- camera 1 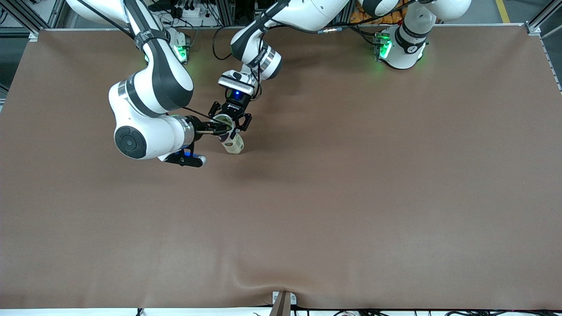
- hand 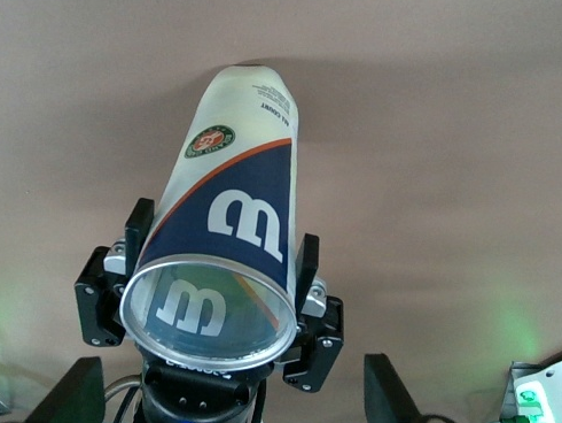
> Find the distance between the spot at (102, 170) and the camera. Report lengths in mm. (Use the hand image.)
411 millimetres
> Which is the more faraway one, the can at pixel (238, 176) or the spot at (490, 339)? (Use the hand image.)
the spot at (490, 339)
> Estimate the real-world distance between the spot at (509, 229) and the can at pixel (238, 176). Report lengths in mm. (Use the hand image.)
311 millimetres
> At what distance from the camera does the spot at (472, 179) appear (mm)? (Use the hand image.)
383 millimetres
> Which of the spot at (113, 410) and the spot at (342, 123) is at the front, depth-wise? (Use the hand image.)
the spot at (342, 123)
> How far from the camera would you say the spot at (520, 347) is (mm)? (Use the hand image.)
539 millimetres
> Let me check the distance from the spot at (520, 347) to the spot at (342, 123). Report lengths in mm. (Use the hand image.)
377 millimetres
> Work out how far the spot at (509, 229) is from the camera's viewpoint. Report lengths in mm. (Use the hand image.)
416 millimetres
